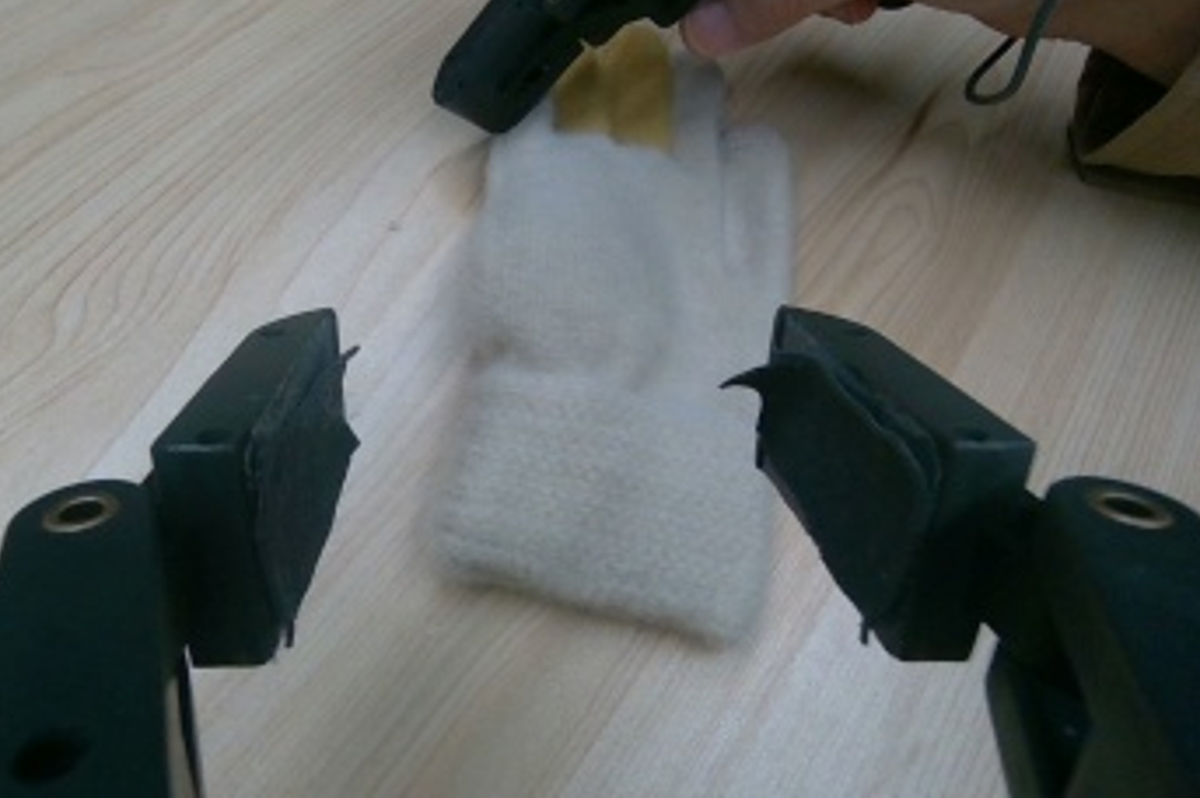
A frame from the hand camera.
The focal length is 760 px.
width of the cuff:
5cm
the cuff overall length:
7cm
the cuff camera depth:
17cm
